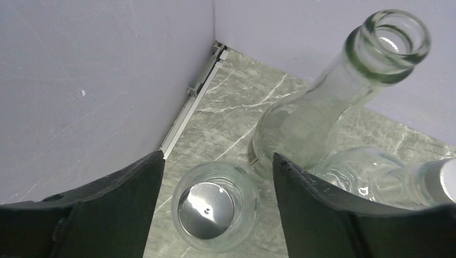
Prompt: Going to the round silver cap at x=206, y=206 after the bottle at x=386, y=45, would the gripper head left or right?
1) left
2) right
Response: 1) left

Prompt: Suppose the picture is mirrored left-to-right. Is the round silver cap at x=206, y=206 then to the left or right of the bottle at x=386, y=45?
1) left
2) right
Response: 2) right

